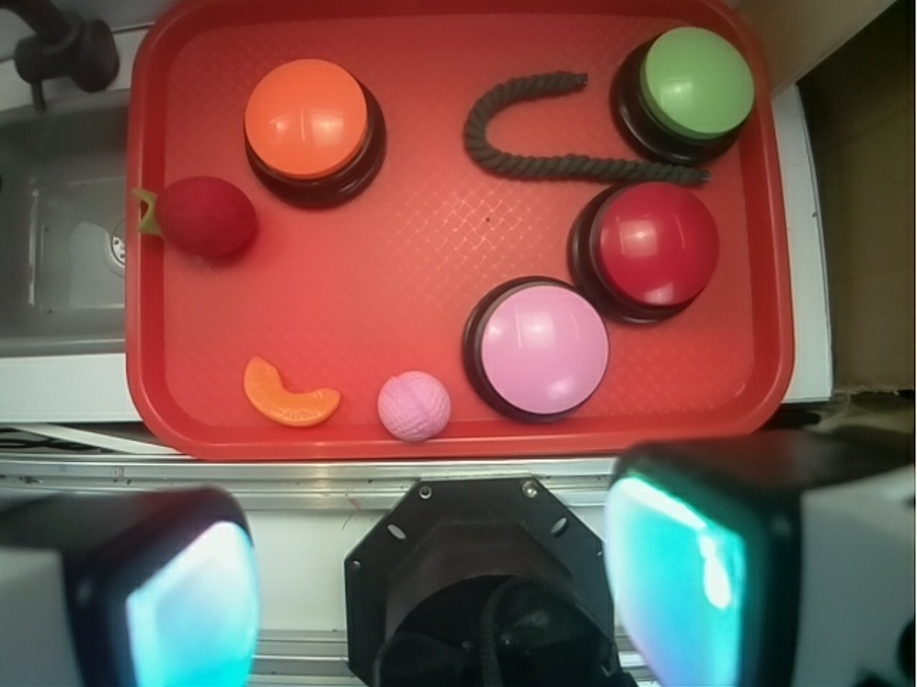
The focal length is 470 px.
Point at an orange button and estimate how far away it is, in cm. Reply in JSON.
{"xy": [307, 115], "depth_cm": 25.9}
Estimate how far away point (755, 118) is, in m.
0.292
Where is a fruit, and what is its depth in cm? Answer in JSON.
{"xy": [291, 408], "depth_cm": 28.3}
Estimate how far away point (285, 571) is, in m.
0.290
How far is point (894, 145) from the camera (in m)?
0.269
